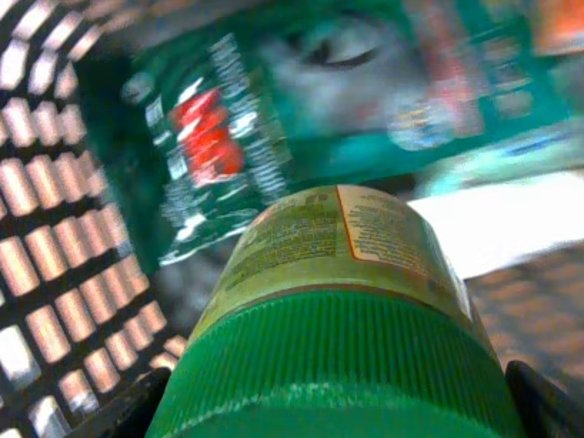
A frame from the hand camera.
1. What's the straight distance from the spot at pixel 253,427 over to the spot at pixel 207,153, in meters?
0.261
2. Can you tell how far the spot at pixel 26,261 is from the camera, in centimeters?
23.3
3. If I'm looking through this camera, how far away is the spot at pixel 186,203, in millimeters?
315
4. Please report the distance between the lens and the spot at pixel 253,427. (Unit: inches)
2.6
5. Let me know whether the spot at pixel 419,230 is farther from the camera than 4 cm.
yes
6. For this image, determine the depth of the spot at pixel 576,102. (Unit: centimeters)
27.7
